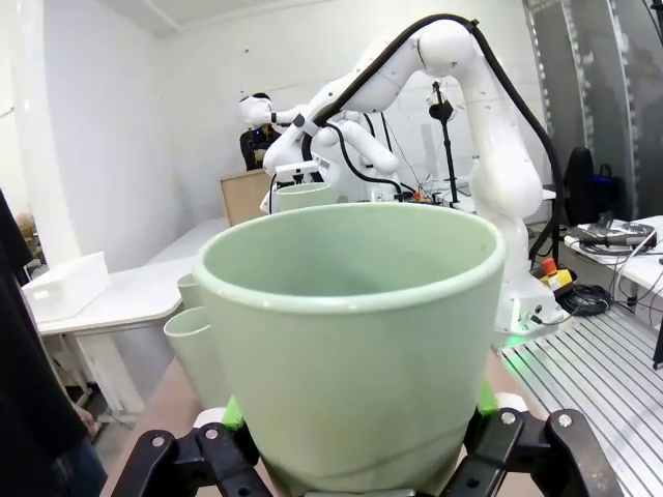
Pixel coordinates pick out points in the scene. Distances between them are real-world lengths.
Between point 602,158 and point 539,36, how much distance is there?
55.45 inches

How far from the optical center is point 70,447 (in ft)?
1.641

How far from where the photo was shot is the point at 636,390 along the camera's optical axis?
1.706 ft

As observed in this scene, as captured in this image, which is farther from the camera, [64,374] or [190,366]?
[64,374]

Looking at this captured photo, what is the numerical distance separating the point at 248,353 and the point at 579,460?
0.081 metres

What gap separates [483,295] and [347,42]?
367.6 centimetres

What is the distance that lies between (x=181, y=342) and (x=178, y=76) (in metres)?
3.485

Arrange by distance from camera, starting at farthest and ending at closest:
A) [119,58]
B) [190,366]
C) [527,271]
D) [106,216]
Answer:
[119,58] > [106,216] > [527,271] > [190,366]

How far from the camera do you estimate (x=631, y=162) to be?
7.703ft

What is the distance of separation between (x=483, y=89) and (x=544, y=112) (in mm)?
3506

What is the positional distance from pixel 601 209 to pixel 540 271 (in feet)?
8.023

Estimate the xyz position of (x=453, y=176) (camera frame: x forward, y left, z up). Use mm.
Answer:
(2232, -740, 496)

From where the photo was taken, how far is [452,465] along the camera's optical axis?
3.74 inches

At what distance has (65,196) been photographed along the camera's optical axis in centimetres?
155.9

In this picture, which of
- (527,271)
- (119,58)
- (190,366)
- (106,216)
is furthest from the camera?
(119,58)

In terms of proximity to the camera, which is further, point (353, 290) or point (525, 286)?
point (525, 286)

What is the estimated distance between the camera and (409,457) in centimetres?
8.0

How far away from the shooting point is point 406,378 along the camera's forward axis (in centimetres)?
6.9

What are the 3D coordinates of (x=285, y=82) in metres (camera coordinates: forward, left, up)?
(3.237, 0.459, 1.622)

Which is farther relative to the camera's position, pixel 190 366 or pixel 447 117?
pixel 447 117

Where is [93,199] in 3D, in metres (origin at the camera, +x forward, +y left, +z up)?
(1.817, 1.369, 0.322)

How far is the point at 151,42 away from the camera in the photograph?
282.2 cm

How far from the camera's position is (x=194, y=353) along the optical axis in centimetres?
46.8
